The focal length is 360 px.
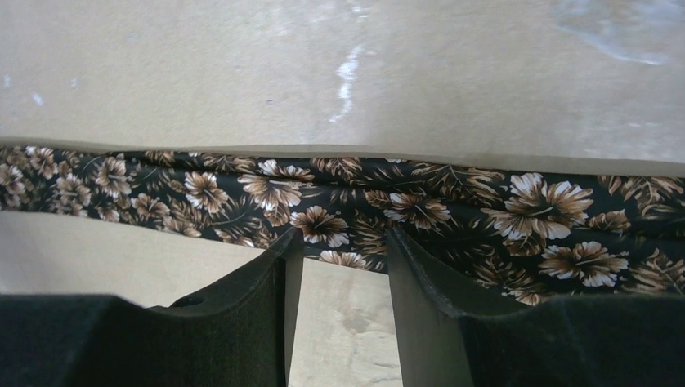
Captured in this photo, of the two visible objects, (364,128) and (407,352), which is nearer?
(407,352)

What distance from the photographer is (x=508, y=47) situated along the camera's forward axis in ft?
0.351

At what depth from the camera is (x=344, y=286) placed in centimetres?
18.1

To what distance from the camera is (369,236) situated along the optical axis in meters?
0.154

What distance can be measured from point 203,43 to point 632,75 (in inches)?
5.88

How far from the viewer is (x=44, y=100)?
19.9cm

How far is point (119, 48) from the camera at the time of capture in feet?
0.534

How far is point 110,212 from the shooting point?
219mm

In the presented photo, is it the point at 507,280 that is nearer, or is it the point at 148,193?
the point at 507,280

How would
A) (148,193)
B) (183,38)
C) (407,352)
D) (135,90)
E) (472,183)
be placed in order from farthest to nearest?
(148,193) → (135,90) → (183,38) → (472,183) → (407,352)

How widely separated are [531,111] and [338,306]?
133 millimetres

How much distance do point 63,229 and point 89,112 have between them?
0.400 feet

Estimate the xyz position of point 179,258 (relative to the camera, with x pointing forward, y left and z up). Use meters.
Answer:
(0.224, 0.103, -0.041)

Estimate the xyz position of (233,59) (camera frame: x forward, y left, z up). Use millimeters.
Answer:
(144, 44, 54)

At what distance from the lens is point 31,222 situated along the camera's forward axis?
27.4 centimetres

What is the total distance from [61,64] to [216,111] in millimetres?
93

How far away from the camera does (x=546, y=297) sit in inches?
5.30
